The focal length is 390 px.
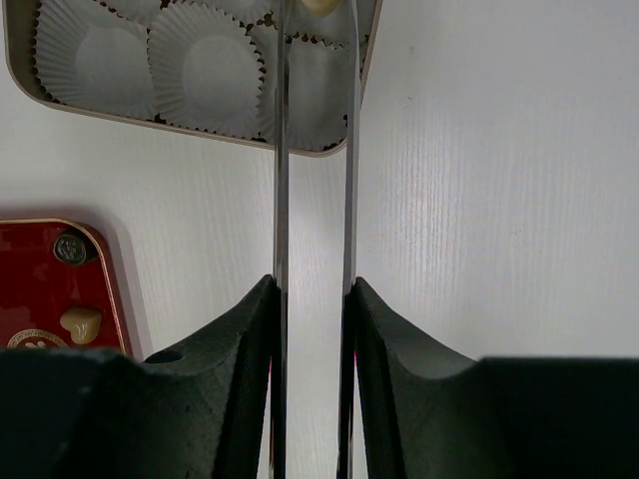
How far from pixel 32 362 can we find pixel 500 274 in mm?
302

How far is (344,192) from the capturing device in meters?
0.272

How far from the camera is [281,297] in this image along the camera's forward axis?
13.5 centimetres

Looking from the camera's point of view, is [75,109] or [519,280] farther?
[519,280]

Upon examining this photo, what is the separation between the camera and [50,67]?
0.725 feet

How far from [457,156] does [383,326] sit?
201 millimetres

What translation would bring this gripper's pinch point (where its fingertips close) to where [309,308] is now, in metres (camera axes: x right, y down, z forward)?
(-0.006, 0.035, 0.150)

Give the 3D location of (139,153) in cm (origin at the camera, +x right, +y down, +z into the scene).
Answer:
(-12.4, -5.9, 26.6)

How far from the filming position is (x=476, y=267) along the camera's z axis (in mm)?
288

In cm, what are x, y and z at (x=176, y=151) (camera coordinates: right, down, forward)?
(-9.8, -6.0, 26.5)

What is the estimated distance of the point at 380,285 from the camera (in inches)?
11.55

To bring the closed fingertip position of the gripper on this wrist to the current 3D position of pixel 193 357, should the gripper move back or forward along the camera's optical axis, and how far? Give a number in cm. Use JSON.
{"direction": "back", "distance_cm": 7.7}

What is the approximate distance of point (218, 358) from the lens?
0.073 metres

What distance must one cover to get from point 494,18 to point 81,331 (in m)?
0.359

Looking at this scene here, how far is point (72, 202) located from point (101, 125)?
0.198 ft

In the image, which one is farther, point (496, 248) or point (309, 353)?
point (309, 353)

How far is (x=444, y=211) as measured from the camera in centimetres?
27.6

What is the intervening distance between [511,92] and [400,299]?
161 millimetres

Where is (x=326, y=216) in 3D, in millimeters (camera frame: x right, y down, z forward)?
(4, -16, 278)

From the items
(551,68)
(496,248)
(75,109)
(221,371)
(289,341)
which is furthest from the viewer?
(289,341)

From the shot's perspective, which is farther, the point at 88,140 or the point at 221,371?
the point at 88,140

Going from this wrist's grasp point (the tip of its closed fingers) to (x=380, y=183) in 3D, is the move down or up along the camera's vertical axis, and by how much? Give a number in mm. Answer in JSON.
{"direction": "up", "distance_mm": 57}

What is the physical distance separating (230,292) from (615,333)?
11.87 inches

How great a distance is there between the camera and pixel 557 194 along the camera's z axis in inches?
10.68

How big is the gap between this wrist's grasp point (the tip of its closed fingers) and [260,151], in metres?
0.144

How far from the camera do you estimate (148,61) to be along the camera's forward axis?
22.0 centimetres

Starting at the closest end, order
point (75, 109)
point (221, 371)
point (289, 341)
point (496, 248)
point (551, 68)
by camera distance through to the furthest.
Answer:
point (221, 371)
point (75, 109)
point (551, 68)
point (496, 248)
point (289, 341)
